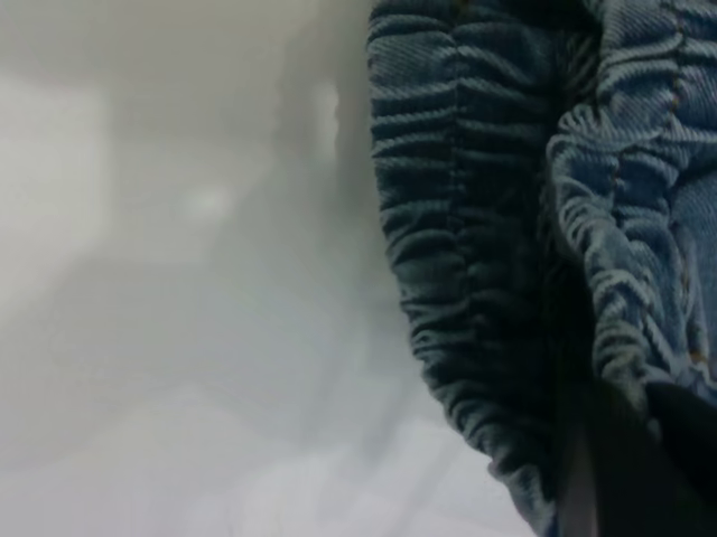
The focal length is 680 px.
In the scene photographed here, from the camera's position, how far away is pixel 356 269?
18.7 centimetres

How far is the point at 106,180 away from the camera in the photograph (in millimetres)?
160

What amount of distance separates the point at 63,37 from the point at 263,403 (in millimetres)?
102

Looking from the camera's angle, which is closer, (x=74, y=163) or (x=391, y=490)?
(x=74, y=163)

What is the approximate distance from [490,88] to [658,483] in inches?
4.10

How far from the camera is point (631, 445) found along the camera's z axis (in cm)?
10.2

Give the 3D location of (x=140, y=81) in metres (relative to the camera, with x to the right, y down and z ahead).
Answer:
(-0.051, -0.044, 0.156)

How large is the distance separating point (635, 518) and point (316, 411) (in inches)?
4.74

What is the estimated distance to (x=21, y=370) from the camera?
0.546ft

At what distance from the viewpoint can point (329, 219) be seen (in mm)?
181

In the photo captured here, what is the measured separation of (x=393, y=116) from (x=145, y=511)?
0.403 feet

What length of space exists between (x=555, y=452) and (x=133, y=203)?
109 mm

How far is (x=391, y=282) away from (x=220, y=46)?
0.248 ft

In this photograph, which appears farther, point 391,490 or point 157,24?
point 391,490

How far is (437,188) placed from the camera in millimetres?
168

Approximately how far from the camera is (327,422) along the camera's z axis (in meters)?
0.196

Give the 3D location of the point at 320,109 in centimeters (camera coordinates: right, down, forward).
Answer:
(-1.1, -4.2, 17.1)

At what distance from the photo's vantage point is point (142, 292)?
0.171 m

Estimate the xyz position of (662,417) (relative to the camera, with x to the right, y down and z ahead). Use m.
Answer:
(0.047, 0.023, 0.111)

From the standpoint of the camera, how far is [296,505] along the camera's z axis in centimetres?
20.0
